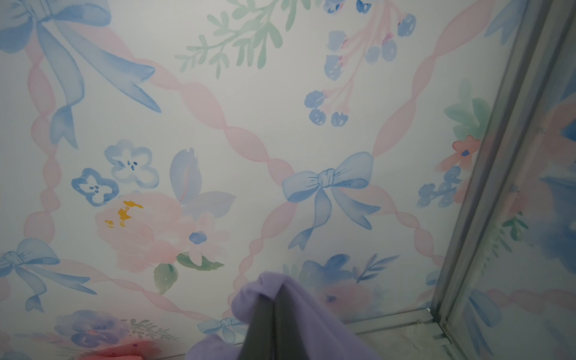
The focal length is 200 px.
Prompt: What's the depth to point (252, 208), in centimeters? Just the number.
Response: 33.8

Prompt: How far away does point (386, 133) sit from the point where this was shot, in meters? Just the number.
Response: 0.287

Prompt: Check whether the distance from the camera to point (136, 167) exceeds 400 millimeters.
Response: No

